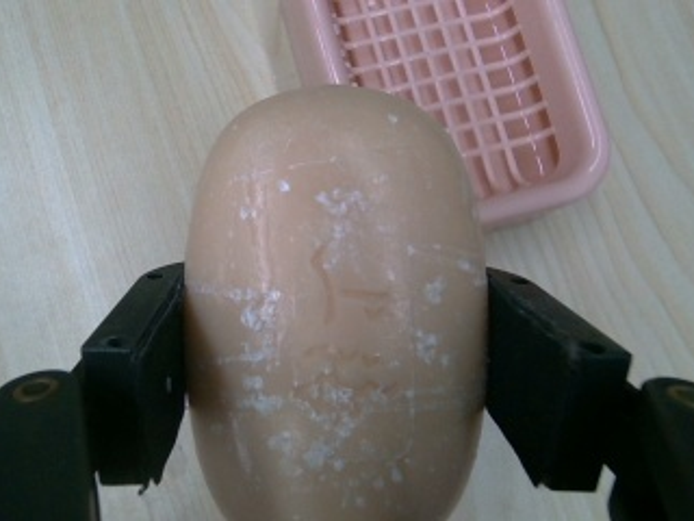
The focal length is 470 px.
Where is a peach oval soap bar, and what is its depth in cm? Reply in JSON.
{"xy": [337, 302], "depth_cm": 6.9}
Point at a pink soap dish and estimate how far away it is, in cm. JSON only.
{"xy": [473, 57], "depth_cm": 16.9}
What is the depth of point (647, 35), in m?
0.192
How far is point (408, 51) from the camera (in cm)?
16.9
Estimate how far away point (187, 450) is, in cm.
16.8
